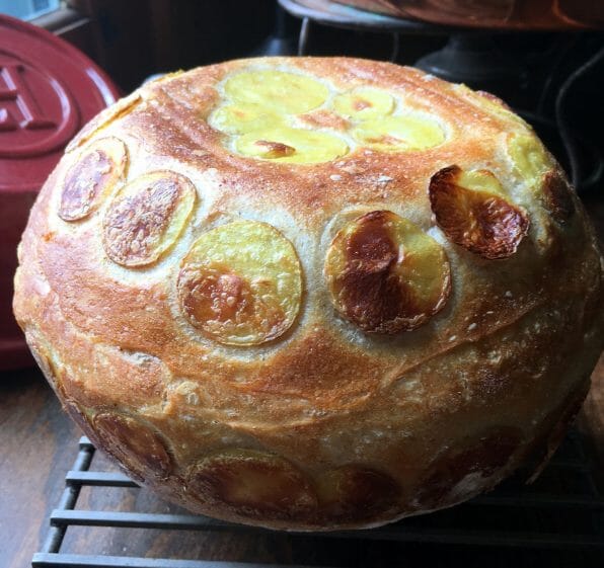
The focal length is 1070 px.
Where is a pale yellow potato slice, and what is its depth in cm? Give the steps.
Position in the image: (241, 284)
Edge pixels: (202, 332), (282, 234)
Apparent size = √((282 − 202)² + (332 − 234)²) = 127 px
Actual size ≈ 4.6 cm
Distance from the camera = focal length × actual size ÷ apparent size = 1070 × 4.6 ÷ 127 = 38.8 cm
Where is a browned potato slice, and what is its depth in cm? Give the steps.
Position in the image: (253, 484)
Edge pixels: (191, 470), (315, 498)
Apparent size = √((315 − 191)² + (498 − 470)²) = 127 px
Actual size ≈ 4.8 cm
Distance from the camera = focal length × actual size ÷ apparent size = 1070 × 4.8 ÷ 127 = 40.4 cm
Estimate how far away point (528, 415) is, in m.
0.406
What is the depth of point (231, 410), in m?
0.384
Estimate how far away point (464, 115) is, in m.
0.457
